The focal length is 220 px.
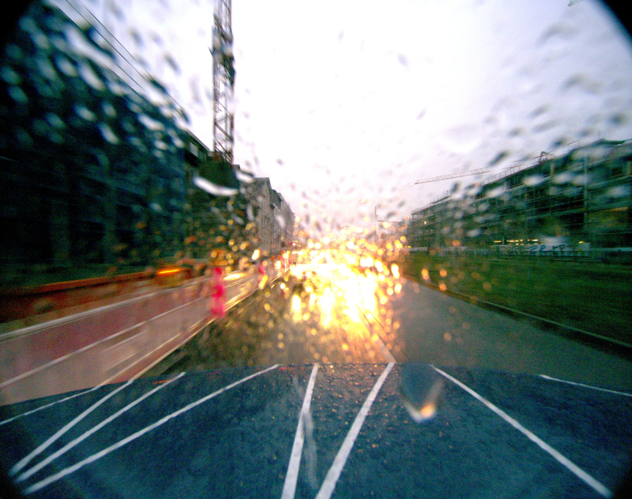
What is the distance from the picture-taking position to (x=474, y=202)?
66.1 meters

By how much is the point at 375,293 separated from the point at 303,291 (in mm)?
2960

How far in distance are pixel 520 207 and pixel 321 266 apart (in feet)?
221

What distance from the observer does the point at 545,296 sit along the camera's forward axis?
691cm

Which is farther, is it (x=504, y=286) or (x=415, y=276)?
(x=415, y=276)

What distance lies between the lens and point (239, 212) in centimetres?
1015

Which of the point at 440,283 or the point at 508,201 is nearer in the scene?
the point at 440,283

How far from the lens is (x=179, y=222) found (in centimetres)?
1540

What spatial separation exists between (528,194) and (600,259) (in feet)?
96.4

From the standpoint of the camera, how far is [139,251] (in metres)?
12.0

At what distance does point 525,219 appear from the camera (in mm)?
48477

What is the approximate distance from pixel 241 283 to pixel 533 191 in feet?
241

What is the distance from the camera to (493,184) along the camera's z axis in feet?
195

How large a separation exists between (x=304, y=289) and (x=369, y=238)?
38.9 metres

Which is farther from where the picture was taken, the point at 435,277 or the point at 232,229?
the point at 435,277

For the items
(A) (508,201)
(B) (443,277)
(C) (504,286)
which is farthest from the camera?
(A) (508,201)

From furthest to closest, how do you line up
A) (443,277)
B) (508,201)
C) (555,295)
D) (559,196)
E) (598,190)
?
(508,201) > (559,196) > (598,190) > (443,277) > (555,295)

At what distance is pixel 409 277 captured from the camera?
11271 millimetres

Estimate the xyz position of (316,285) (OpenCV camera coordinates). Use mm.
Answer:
(-42, 1408, 9405)

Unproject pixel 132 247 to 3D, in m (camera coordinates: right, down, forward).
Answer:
(-9.58, -0.21, 11.49)

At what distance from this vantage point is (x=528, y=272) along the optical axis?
16.2m

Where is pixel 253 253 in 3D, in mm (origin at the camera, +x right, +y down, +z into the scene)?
(-3103, 79, 10743)

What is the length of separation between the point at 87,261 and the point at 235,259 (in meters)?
5.90
